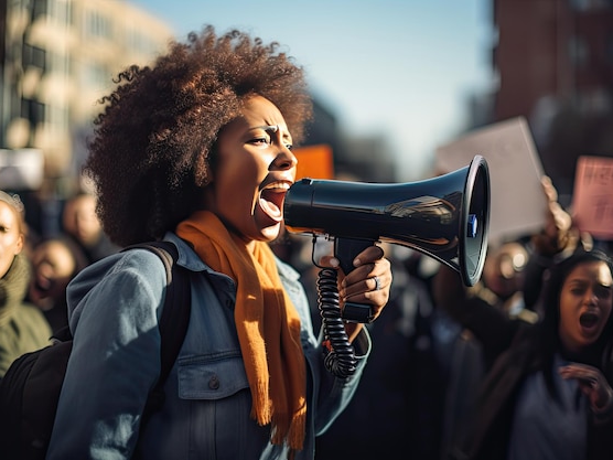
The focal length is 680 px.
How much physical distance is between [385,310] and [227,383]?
8.80 ft

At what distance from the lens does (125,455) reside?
1647mm

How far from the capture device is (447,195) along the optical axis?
1.80m

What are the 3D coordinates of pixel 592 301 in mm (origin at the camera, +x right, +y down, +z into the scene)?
(1104, 276, 2633)

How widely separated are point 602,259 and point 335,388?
1273 millimetres

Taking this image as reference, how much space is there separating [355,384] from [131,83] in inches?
46.5

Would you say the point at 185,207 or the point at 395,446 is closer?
the point at 185,207

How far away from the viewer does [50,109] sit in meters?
28.6

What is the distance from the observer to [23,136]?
2305 cm

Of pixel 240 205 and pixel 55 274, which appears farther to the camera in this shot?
pixel 55 274

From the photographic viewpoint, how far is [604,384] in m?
2.65

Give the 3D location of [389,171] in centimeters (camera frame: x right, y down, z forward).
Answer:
(956, -671, 7842)

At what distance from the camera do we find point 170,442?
1725 mm

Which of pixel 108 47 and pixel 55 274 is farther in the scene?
pixel 108 47

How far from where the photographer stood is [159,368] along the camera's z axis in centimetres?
170

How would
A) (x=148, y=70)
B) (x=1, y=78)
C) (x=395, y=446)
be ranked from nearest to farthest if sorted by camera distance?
(x=148, y=70) → (x=395, y=446) → (x=1, y=78)

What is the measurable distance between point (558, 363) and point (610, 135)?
20946mm

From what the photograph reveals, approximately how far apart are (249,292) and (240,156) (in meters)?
0.40

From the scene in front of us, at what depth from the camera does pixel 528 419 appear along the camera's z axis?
9.17ft

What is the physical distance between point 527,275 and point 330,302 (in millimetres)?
1741

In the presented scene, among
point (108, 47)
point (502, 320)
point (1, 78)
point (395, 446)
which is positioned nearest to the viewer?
point (502, 320)

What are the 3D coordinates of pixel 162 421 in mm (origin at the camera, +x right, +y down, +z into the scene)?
(-368, 490, 1746)

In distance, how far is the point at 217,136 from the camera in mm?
2012
